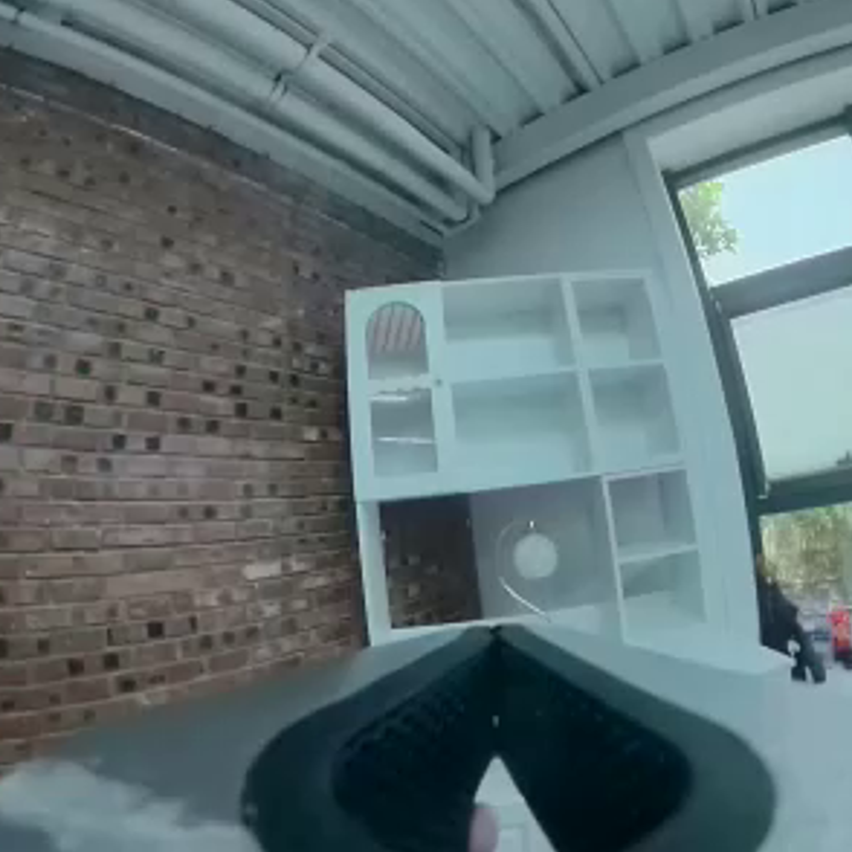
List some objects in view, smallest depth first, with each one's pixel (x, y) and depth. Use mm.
round white object: [534, 554], 1207 mm
white shelf unit: [543, 401], 1471 mm

